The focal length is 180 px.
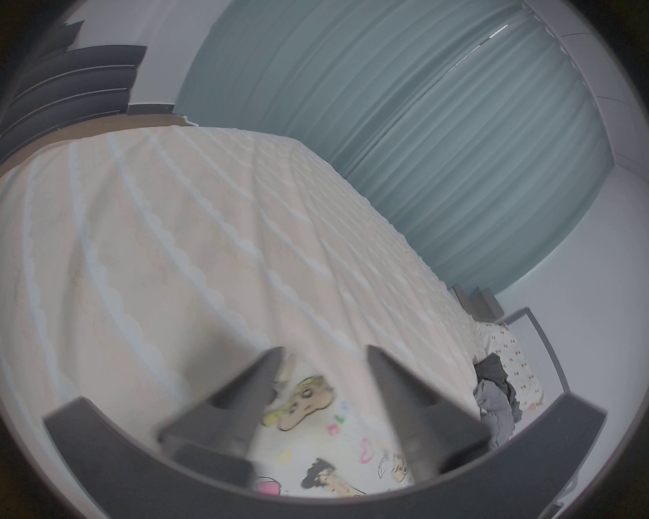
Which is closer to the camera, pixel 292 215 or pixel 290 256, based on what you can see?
pixel 290 256

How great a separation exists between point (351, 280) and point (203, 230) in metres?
0.246

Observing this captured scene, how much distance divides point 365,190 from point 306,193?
783mm

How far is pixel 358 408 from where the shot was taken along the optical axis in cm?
16.1

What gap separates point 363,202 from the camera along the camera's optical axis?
791 millimetres

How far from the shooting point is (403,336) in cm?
31.4

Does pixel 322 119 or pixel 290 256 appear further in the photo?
pixel 322 119

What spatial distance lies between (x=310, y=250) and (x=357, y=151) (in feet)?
3.147

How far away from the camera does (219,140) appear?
0.332m

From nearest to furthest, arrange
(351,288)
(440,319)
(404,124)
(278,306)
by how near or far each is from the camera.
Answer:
(278,306) → (351,288) → (440,319) → (404,124)

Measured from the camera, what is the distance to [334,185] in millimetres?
661

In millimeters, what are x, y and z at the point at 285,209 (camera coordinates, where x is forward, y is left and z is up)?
(316, 71, 91)

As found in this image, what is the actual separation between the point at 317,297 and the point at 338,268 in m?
0.091

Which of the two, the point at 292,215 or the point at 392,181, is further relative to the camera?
the point at 392,181

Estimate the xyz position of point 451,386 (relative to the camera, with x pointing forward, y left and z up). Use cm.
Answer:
(30.9, -31.5, -31.4)

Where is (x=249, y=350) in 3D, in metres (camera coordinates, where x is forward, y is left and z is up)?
(0.139, 0.066, -0.082)

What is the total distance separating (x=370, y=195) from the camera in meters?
1.095

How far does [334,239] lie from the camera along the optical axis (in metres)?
0.371

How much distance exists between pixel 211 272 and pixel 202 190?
14.0 centimetres

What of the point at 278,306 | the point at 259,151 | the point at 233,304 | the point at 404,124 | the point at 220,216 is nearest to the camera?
the point at 233,304

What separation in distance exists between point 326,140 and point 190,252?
43.42 inches

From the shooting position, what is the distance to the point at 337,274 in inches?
11.74

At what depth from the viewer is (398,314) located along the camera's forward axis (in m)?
0.353
